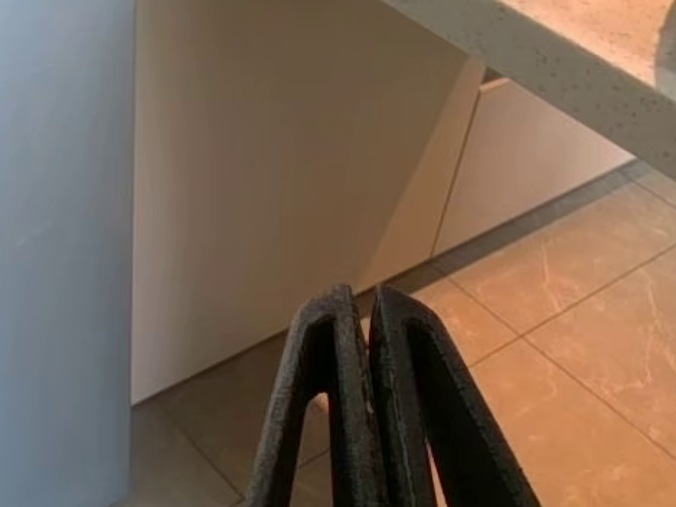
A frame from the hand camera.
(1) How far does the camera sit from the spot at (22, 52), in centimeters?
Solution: 74.0 centimeters
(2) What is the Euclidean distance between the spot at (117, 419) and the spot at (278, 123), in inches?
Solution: 15.7 inches
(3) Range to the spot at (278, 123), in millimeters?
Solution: 1114 millimeters
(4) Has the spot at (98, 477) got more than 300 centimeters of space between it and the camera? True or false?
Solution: false
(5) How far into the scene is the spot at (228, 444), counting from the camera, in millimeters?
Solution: 1334 millimeters
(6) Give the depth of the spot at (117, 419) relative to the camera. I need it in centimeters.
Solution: 109.3 centimeters
